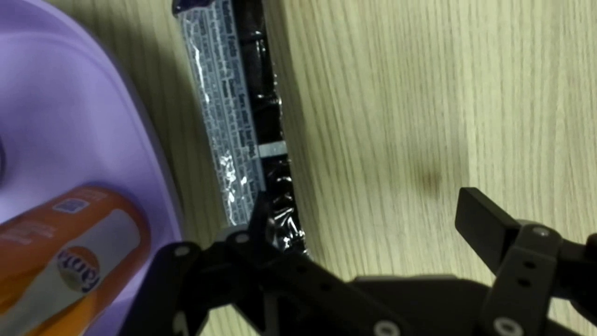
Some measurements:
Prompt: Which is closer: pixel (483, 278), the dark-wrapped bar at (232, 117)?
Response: dark-wrapped bar at (232, 117)

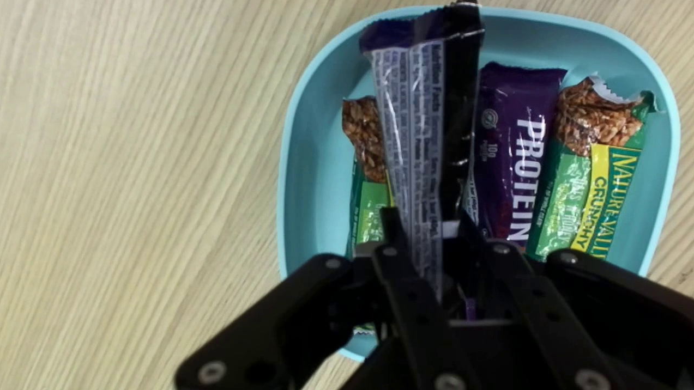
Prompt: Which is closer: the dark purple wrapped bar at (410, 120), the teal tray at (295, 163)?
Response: dark purple wrapped bar

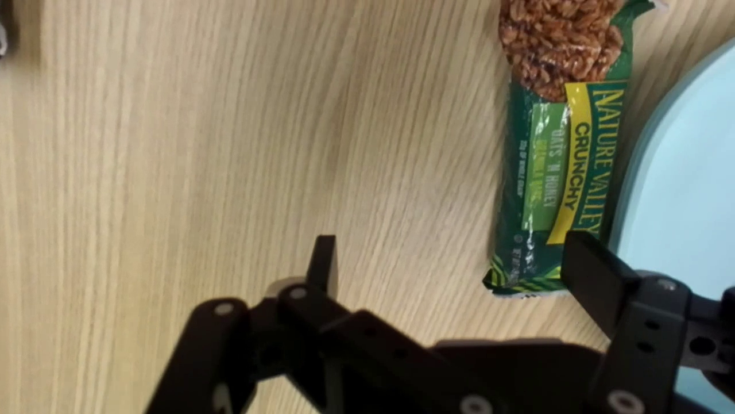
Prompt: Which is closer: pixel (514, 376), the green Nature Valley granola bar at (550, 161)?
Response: pixel (514, 376)

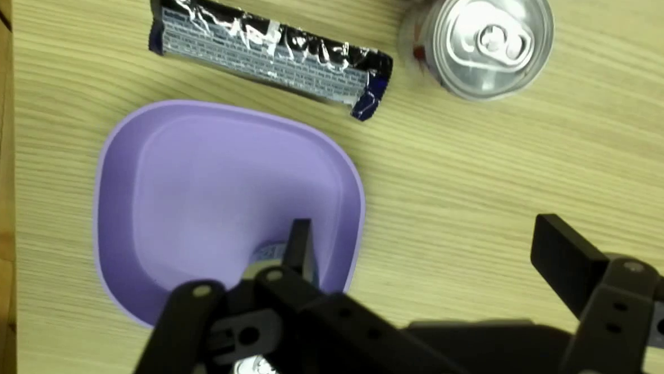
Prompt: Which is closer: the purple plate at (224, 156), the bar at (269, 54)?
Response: bar

